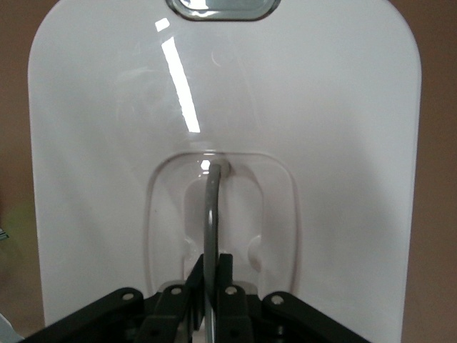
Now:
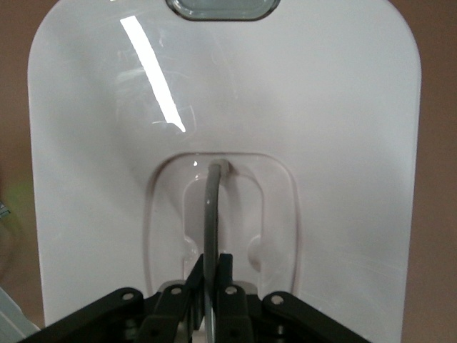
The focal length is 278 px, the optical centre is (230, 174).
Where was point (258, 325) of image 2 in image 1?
on the gripper
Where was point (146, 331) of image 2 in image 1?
on the gripper
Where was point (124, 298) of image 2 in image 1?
on the gripper
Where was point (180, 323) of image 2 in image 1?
on the gripper
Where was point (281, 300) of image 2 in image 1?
on the gripper
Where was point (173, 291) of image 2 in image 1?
on the gripper
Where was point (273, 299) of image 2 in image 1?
on the gripper
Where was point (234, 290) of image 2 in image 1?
on the gripper
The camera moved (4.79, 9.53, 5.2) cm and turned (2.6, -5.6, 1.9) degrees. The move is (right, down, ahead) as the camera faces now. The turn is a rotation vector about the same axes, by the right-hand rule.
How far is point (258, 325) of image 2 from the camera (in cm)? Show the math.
In image 1: it moves with the camera, so can't triangulate
Depth by eye ≈ 10.8 cm
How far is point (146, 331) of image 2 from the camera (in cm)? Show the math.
In image 1: it moves with the camera, so can't triangulate
Depth by eye ≈ 8.6 cm
